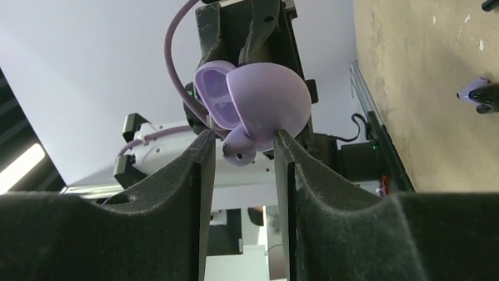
1. How far should you strafe to line up with the glossy stemmed lavender earbud at 488,96? Tell me briefly.
Roughly 133 mm to the right.
2. Please say distance from gripper finger tip until the rounded lavender charging case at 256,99. Answer in a sentence.
I estimate 18 mm.
3. What depth does the camera see the glossy stemmed lavender earbud at 488,96 at? Tell me briefly.
About 176 mm from the camera.
